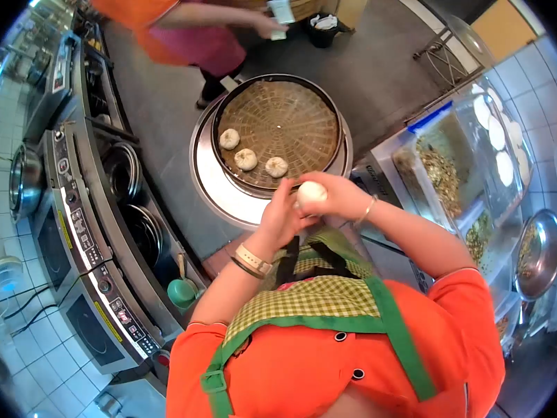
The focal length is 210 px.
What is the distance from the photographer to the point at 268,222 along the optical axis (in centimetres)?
34.8

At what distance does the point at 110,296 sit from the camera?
569 mm

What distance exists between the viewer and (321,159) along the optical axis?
66.0 cm

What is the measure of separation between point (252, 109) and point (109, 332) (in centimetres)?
96.5

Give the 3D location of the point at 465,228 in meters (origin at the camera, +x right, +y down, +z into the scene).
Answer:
(0.422, 0.040, 0.343)

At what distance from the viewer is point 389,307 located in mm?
179

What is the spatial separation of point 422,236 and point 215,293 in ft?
1.128

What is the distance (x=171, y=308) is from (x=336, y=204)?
0.724m

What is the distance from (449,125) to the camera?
0.450 m

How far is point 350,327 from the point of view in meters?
0.170

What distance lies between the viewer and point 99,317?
19.22 inches

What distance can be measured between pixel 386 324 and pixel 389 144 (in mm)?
458

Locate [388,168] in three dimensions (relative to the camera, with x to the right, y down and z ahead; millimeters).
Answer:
(263, -99, 460)

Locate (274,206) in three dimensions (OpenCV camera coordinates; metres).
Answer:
(-0.006, -0.004, 0.354)

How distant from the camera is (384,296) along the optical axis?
0.196m

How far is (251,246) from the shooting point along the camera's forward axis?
344 millimetres
